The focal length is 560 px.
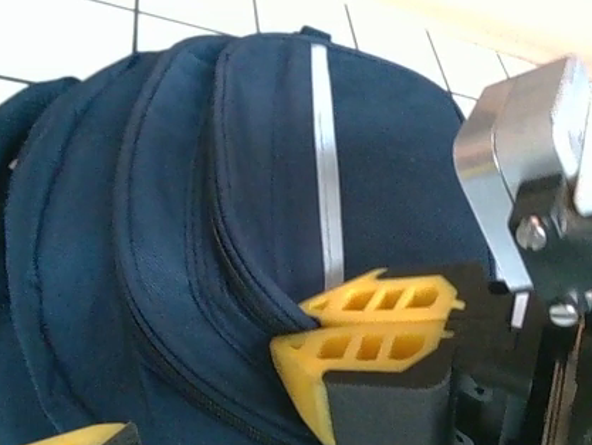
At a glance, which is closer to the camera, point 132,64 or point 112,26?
point 132,64

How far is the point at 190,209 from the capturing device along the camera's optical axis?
221mm

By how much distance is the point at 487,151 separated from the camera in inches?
4.23

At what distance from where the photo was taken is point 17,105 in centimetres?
29.0

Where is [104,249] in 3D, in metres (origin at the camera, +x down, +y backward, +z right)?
(0.011, -0.225, -0.074)

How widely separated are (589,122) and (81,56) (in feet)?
1.238

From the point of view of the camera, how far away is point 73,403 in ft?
0.700

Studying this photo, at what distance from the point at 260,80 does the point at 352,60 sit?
6.3cm

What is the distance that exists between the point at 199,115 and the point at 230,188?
0.051 meters

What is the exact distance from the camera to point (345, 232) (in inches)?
9.65

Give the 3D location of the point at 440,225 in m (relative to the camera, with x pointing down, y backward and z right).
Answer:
(0.001, -0.268, 0.070)

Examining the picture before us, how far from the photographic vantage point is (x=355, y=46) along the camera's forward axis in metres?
0.546

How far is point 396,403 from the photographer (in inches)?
5.73

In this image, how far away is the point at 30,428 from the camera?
229 mm

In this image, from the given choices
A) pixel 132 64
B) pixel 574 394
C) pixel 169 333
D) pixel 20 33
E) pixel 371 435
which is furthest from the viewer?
pixel 20 33

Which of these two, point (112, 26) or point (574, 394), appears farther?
point (112, 26)

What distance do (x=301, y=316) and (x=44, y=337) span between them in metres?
0.102

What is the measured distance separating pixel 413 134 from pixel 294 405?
166mm

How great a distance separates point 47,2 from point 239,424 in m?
0.364

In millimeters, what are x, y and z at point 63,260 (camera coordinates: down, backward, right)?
(15, -223, -88)

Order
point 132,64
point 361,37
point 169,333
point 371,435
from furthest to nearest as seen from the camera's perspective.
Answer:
1. point 361,37
2. point 132,64
3. point 169,333
4. point 371,435

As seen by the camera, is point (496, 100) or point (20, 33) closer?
point (496, 100)

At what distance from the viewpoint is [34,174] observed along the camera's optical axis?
24.1 cm
